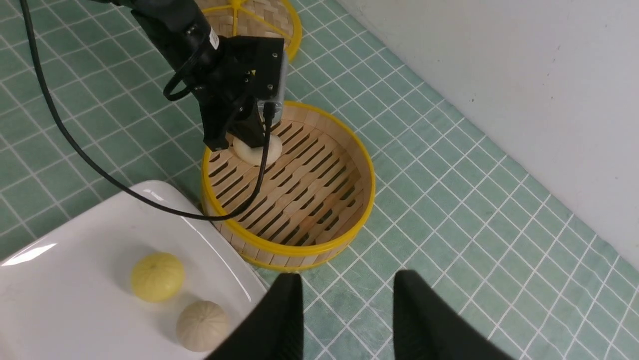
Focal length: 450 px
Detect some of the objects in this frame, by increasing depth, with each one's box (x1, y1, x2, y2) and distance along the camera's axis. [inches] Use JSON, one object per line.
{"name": "yellow bun", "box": [130, 252, 185, 302], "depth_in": 19.1}
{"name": "white plastic tray", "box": [0, 182, 265, 360], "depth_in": 19.3}
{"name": "bamboo steamer basket", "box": [202, 102, 375, 272], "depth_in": 23.7}

